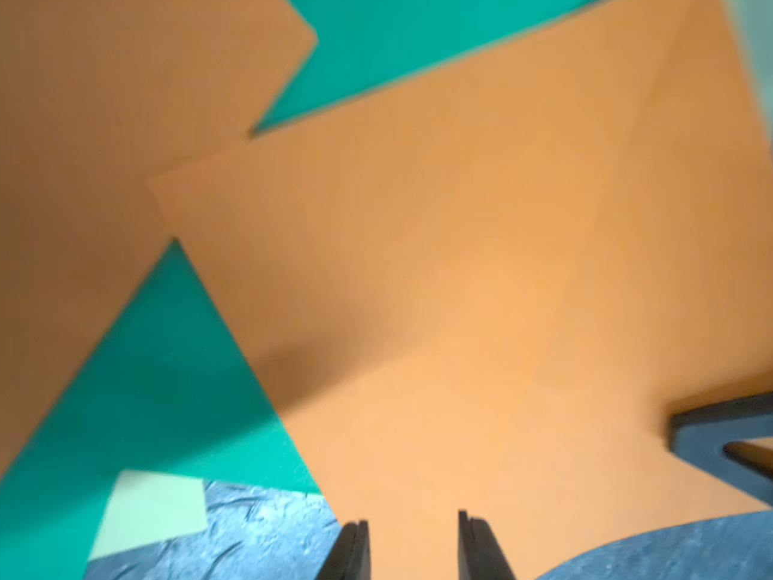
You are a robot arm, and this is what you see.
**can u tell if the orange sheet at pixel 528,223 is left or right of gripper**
Right

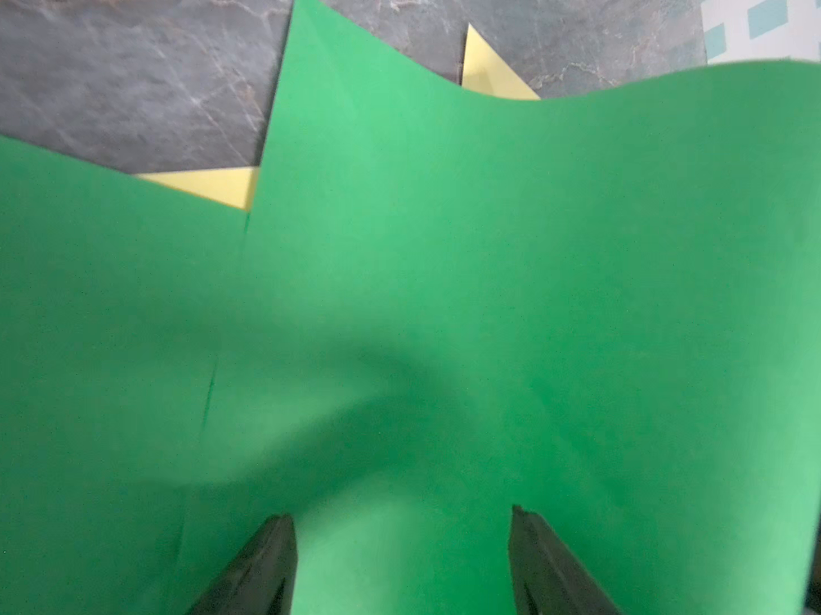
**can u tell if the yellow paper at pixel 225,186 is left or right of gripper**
Left

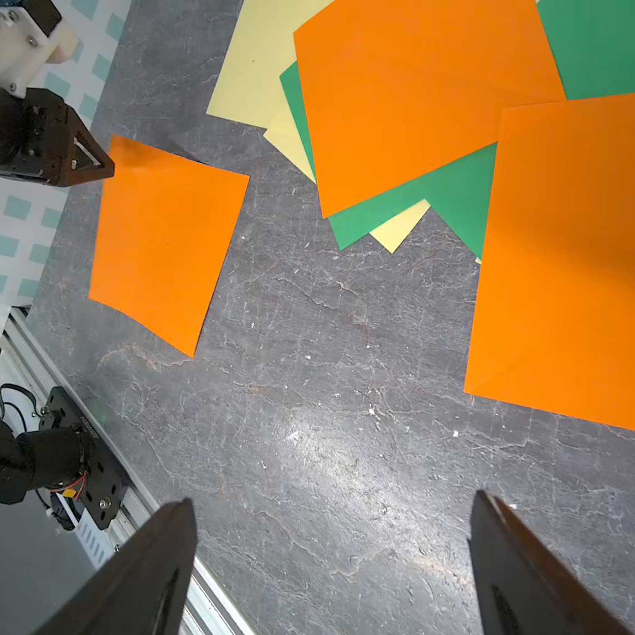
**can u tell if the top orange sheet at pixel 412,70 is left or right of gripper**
Right

